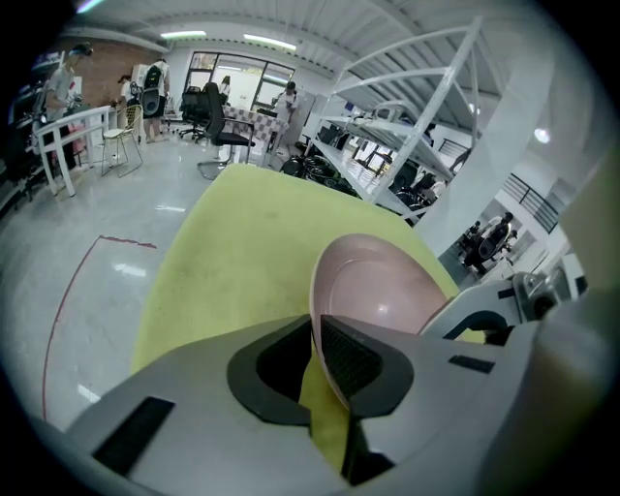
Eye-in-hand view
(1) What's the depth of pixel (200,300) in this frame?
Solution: Estimated at 104mm.
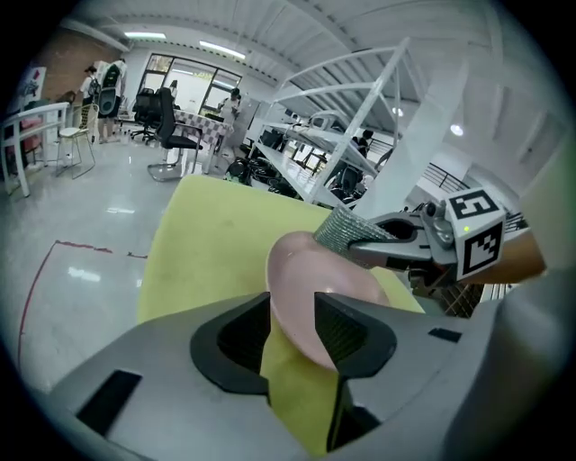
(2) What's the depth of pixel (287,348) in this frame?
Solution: Estimated at 131mm.
